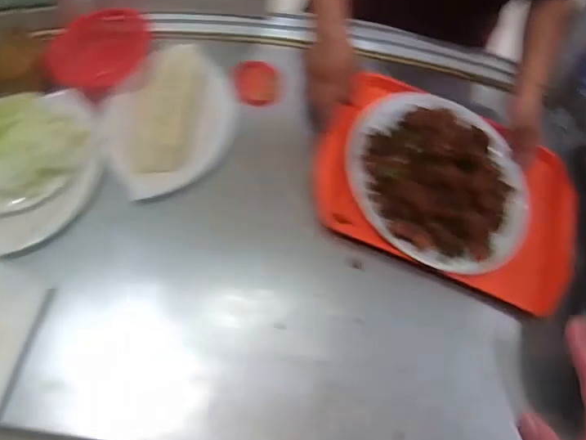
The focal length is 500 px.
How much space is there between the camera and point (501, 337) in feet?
2.226

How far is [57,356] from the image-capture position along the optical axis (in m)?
0.599

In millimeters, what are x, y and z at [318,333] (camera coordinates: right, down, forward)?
(36, 149, 660)

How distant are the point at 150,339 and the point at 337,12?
1.810 ft

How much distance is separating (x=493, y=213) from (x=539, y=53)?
0.297 meters

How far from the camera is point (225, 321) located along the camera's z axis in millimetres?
654

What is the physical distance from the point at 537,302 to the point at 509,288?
0.187 ft

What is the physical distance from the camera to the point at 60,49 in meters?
0.748

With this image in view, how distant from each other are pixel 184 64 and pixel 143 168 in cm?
18.9

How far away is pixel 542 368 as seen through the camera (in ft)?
2.374

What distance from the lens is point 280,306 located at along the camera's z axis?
26.21 inches

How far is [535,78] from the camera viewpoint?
29.37 inches

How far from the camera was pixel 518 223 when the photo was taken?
28.67 inches

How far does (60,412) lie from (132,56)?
0.557 meters

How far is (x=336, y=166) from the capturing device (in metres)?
0.724

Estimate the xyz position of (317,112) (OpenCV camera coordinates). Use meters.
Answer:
(0.041, -0.161, 0.746)

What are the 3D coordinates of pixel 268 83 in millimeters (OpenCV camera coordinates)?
(-32, -216, 777)
